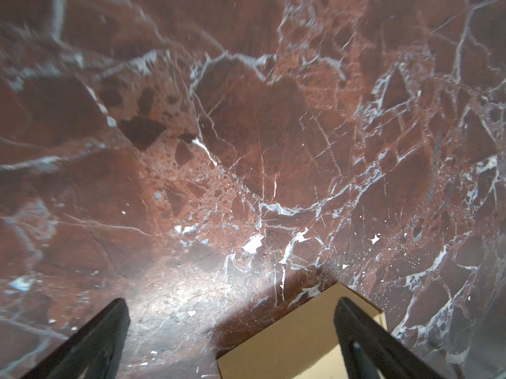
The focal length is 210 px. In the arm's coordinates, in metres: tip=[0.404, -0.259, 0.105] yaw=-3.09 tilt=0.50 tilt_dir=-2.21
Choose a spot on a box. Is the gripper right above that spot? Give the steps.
Box: at (295, 350)
Where the gripper would land: (193, 243)
Error right in the image ≈ 0.082 m
Error up in the image ≈ -0.089 m
Image right, in the arm's axes = (cos(yaw), sin(yaw)) = (cos(-3.09), sin(-3.09)) = (-0.999, -0.052)
Image up, in the arm's axes = (-sin(yaw), cos(yaw)) = (0.052, -0.999)
Move = error right × image right + error up × image up = 0.082 × (-0.999, -0.052) + (-0.089) × (0.052, -0.999) = (-0.087, 0.085) m
Target = tip + move = (0.404, -0.259) + (-0.087, 0.085) = (0.317, -0.174) m
Length of the move = √((-0.087)² + 0.085²) = 0.122 m
Lined up (within 0.02 m)? 0.122 ≥ 0.02, so no
